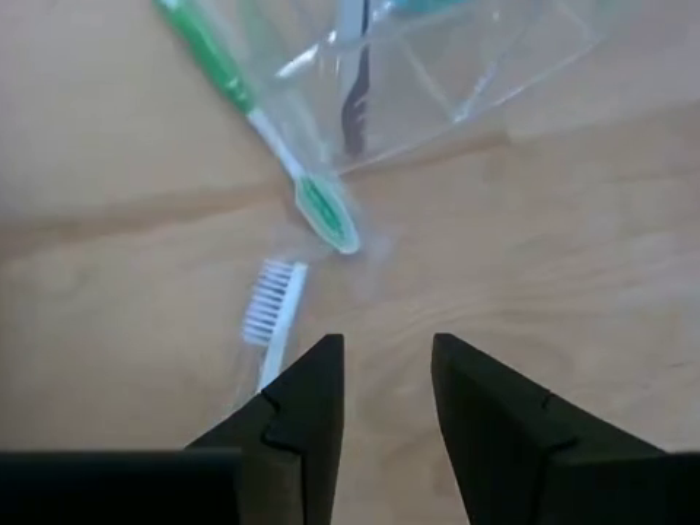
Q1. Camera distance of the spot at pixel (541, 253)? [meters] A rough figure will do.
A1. About 0.18 m.

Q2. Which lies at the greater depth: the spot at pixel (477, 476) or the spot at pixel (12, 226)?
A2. The spot at pixel (12, 226).

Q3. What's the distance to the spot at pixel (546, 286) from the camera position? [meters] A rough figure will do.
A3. About 0.17 m.

